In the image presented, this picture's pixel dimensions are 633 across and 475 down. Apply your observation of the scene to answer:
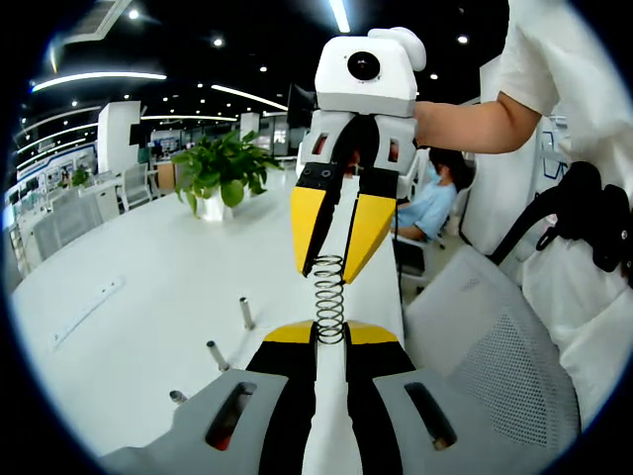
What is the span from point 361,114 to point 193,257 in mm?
477

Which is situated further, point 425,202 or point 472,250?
point 425,202

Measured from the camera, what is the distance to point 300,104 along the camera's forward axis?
62.72 inches

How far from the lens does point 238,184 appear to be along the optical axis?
1.900 ft

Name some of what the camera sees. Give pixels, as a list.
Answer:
- held spring [328, 297]

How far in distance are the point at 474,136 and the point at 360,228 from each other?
252mm

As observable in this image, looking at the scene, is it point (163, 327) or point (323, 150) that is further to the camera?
point (163, 327)

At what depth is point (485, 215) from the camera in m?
2.125

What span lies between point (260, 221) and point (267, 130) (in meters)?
5.952

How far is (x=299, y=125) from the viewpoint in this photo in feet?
5.467

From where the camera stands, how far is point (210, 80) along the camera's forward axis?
3.490m

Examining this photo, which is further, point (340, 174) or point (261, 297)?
point (261, 297)

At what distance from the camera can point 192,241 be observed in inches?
19.72

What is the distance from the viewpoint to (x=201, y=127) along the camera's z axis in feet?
16.694

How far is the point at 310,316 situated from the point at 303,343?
252 mm

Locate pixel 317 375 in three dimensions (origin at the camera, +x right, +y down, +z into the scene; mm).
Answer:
(-11, 181, 221)

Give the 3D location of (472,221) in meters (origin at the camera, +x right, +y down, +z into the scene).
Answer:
(2.072, -0.162, 2.464)

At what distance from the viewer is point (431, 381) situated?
0.050m
